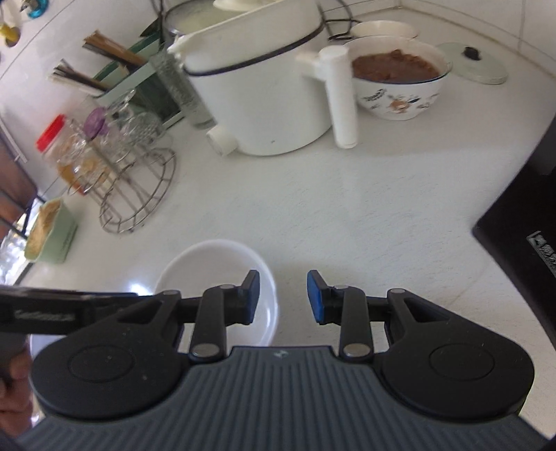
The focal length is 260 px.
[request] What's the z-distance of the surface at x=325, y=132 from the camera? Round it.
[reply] Approx. 30 centimetres.
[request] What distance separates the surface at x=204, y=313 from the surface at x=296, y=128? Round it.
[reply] Approx. 24 centimetres.
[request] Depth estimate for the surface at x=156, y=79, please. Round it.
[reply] Approx. 36 centimetres.
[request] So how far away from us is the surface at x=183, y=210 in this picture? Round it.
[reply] Approx. 31 centimetres.
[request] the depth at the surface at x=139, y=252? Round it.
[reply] Approx. 30 centimetres.
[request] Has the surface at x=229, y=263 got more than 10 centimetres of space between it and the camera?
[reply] Yes.
